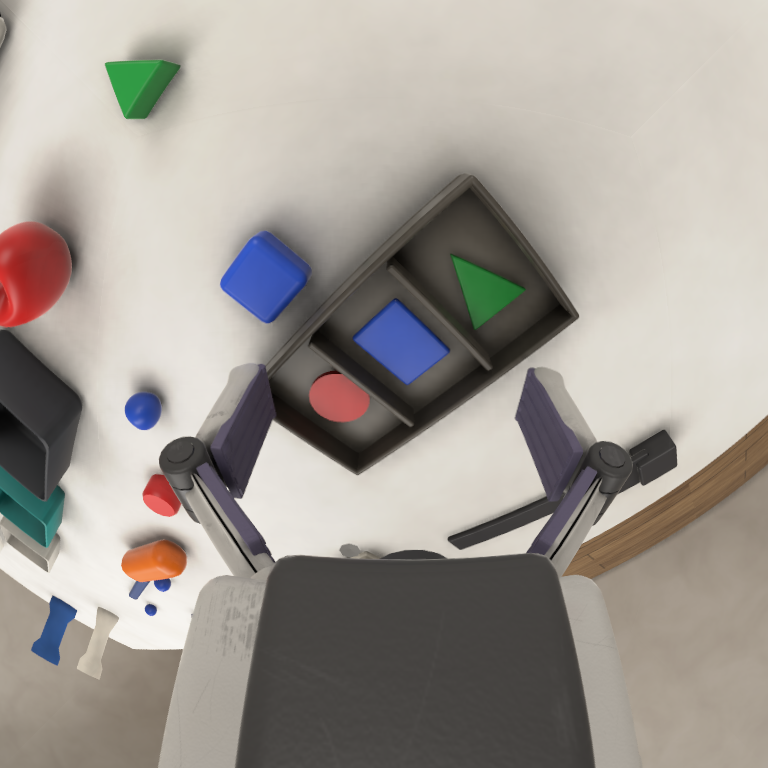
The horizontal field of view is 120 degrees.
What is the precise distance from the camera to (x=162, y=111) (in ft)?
0.321

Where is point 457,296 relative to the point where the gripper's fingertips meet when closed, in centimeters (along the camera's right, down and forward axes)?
(2.4, -3.7, 0.4)

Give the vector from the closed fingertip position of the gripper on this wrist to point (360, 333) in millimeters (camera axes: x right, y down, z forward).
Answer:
(-14, -23, 12)

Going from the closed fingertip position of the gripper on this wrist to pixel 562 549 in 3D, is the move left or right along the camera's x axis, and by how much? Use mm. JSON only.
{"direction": "right", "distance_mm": 37}

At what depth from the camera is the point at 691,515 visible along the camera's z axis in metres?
1.713

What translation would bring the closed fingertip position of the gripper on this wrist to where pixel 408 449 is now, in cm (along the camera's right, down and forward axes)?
(0.9, 3.4, 6.3)

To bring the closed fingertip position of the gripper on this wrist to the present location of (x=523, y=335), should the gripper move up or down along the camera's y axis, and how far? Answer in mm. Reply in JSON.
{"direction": "up", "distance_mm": 23}

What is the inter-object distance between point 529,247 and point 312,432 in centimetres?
12.6

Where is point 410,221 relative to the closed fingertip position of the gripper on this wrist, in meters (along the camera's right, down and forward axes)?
(0.004, -0.060, -0.016)

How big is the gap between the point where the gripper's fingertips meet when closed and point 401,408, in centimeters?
2.9

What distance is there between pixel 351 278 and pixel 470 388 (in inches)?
2.65

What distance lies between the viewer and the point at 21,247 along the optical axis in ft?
0.295

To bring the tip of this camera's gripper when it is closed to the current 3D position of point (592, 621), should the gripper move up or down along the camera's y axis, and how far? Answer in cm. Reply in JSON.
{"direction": "down", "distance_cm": 3.5}

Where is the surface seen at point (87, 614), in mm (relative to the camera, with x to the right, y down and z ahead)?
(-933, 725, 716)

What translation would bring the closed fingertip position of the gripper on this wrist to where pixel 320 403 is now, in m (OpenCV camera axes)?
(-0.035, 0.007, 0.033)

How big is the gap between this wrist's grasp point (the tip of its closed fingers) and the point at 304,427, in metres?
0.059

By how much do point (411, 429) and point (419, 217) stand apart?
0.309 ft

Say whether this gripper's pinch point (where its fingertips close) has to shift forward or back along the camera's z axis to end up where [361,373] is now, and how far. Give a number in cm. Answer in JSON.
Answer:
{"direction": "forward", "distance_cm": 1.9}

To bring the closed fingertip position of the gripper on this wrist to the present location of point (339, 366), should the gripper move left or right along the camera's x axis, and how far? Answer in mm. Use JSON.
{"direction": "left", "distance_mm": 23}

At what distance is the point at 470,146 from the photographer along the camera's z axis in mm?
111
